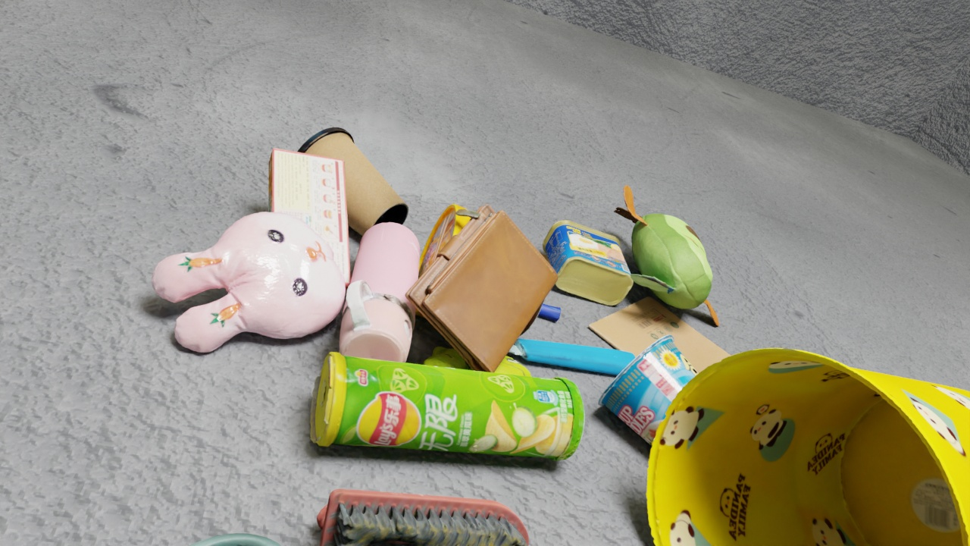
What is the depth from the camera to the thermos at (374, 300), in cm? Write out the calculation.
Edges: (391, 222), (372, 358)
Actual span across the view ≈ 13.0 cm
Apparent span = √((391 - 372)² + (358 - 222)²) = 137 px
Focal length ≈ 700 px
Distance = focal length × actual span / apparent span = 700 × 13.0 / 137 = 66.4 cm
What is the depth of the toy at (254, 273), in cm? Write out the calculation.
Edges: (173, 331), (337, 262)
Actual span across the view ≈ 15.6 cm
Apparent span = √((337 - 173)² + (331 - 262)²) = 178 px
Distance = focal length × actual span / apparent span = 700 × 15.6 / 178 = 61.3 cm
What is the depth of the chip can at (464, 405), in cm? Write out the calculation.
Edges: (312, 398), (583, 414)
Actual span across the view ≈ 22.2 cm
Apparent span = √((583 - 312)² + (414 - 398)²) = 271 px
Distance = focal length × actual span / apparent span = 700 × 22.2 / 271 = 57.3 cm
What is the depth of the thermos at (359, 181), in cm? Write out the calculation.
Edges: (325, 128), (401, 223)
Actual span across the view ≈ 14.3 cm
Apparent span = √((401 - 325)² + (223 - 128)²) = 122 px
Distance = focal length × actual span / apparent span = 700 × 14.3 / 122 = 82.0 cm
